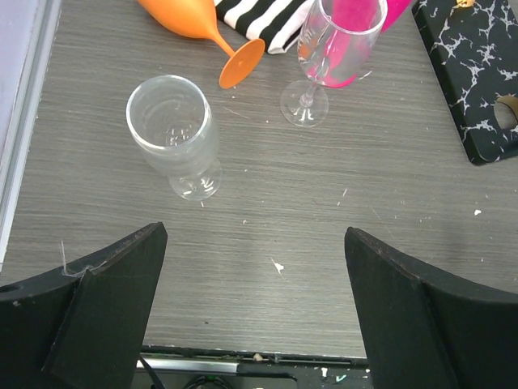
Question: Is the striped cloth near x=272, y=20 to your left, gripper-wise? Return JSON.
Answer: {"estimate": false}

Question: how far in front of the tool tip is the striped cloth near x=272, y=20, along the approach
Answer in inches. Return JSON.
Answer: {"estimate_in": 14.9}

